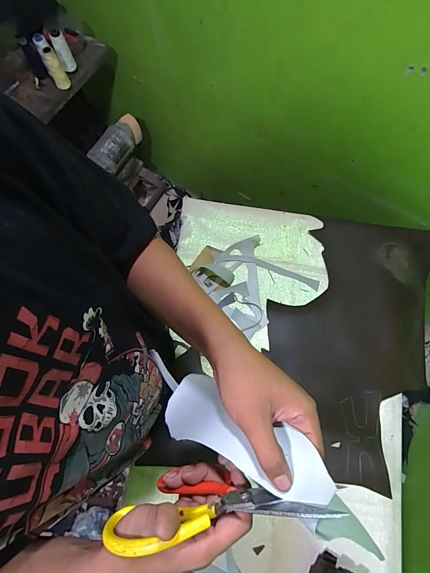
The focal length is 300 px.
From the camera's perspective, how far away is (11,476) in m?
0.23

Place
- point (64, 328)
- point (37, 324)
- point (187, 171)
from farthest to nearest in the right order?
point (187, 171), point (64, 328), point (37, 324)

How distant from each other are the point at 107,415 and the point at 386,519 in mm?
685

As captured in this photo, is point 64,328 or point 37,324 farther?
point 64,328

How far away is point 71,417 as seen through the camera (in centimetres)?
28.6

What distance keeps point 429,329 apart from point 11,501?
1644 mm

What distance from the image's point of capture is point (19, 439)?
234 millimetres

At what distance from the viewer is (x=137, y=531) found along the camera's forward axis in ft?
0.82

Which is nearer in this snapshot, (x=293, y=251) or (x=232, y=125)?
(x=293, y=251)

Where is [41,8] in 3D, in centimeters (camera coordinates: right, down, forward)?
(-60.3, -96.7, 104.7)

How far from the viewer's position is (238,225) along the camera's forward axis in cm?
82.9

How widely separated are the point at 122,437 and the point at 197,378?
0.394ft

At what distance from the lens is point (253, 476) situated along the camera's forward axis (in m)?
0.26

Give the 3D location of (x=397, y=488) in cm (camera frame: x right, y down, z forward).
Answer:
(40.3, 44.4, 66.3)

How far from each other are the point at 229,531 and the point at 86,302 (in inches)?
9.60

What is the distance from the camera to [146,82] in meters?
1.15

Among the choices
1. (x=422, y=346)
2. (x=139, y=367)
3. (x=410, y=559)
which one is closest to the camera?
(x=139, y=367)

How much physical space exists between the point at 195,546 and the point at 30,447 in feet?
0.53

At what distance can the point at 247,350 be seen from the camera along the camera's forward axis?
29.4 cm

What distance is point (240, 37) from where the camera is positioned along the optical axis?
83.2 centimetres

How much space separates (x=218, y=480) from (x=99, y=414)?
14.2 cm

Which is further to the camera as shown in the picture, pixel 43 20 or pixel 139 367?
pixel 43 20

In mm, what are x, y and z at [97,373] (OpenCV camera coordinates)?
(-123, 91, 315)
